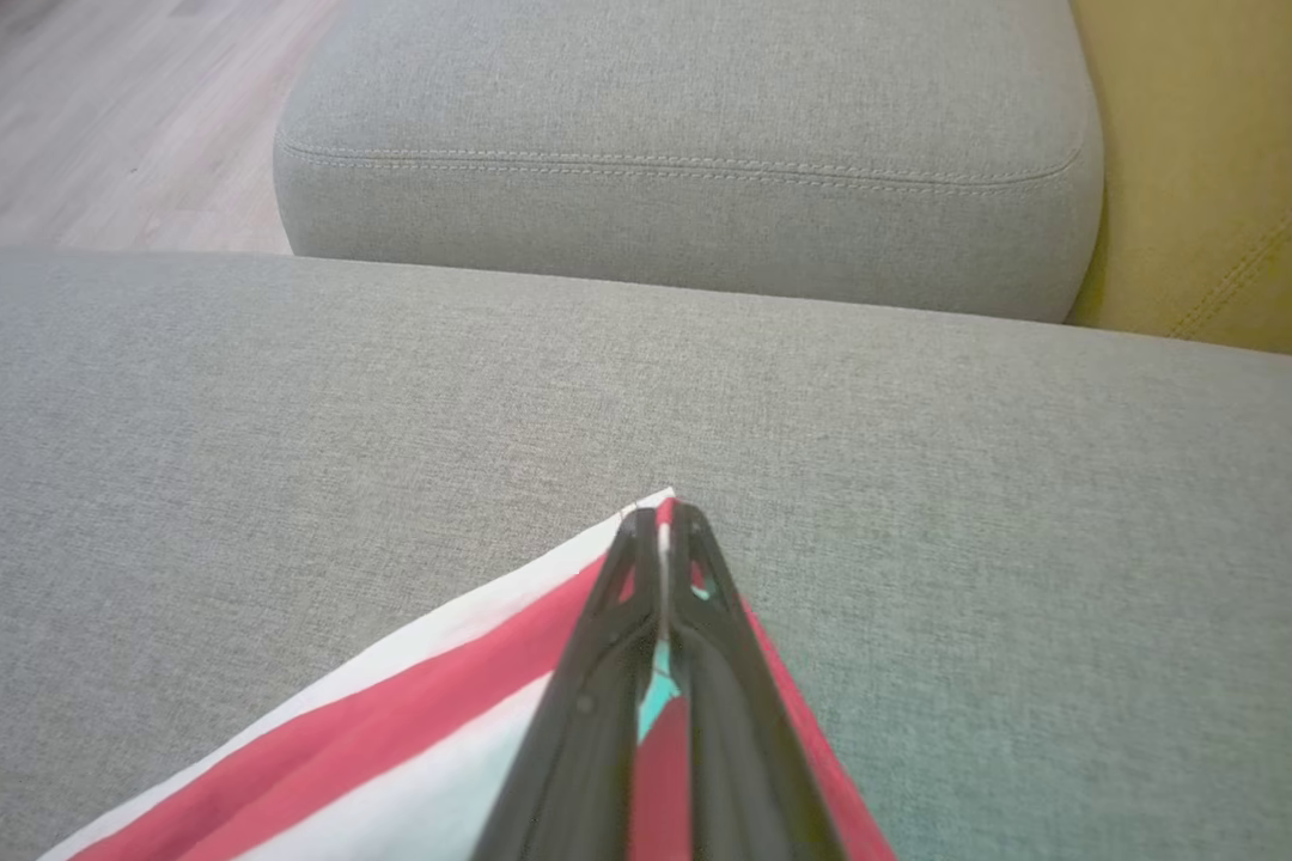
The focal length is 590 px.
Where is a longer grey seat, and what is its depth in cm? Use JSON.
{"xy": [785, 147], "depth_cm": 32.5}
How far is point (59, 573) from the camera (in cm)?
19.8
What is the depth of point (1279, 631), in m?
0.155
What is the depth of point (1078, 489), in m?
0.182
